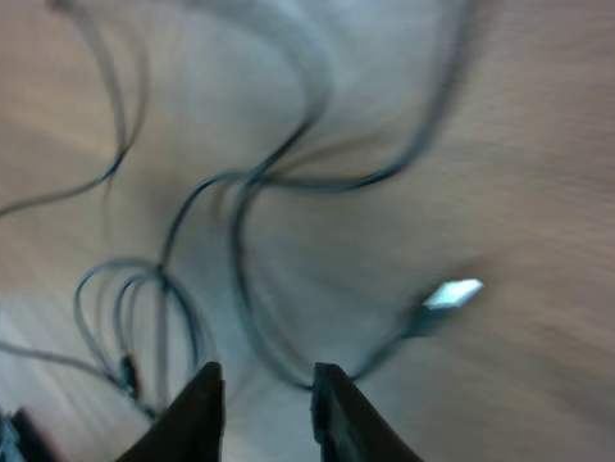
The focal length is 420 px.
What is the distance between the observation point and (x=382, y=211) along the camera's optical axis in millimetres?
169

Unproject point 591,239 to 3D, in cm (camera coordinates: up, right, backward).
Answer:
(-0.2, 8.5, -13.1)

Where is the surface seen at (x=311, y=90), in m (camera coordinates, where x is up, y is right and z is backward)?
(0.061, 0.002, -0.181)

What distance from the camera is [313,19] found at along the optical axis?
0.576ft

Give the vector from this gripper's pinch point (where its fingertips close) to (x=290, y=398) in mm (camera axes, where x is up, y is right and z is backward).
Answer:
(-51, -1, -118)

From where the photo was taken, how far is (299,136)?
0.616 ft

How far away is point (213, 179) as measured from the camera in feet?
0.73

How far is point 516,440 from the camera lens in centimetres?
15.1

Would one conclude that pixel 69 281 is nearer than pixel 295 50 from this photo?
No

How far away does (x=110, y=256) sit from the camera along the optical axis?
0.30 m

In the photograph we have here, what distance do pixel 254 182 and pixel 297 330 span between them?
76mm

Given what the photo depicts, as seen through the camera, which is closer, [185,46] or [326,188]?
[326,188]

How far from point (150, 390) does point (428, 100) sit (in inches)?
10.47

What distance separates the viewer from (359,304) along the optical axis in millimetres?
181

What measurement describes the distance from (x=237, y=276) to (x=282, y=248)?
0.04 meters

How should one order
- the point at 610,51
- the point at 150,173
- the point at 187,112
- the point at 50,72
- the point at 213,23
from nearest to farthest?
1. the point at 610,51
2. the point at 213,23
3. the point at 187,112
4. the point at 150,173
5. the point at 50,72

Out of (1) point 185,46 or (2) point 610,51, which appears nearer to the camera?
(2) point 610,51

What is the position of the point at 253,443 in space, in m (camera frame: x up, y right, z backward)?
(-0.121, -0.031, -0.234)

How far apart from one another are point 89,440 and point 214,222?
0.955 feet

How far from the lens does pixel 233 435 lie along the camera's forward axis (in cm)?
24.3

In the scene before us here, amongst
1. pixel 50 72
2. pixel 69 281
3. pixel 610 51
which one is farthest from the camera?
pixel 69 281

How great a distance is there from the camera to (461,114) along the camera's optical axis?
147 mm

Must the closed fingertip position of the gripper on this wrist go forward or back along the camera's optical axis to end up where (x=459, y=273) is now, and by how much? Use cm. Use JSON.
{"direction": "forward", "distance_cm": 6.1}

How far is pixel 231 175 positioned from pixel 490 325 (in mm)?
137

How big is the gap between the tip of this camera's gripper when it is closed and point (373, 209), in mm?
95

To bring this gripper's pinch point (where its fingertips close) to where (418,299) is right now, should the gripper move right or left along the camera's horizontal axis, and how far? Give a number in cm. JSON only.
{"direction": "right", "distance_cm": 5.1}
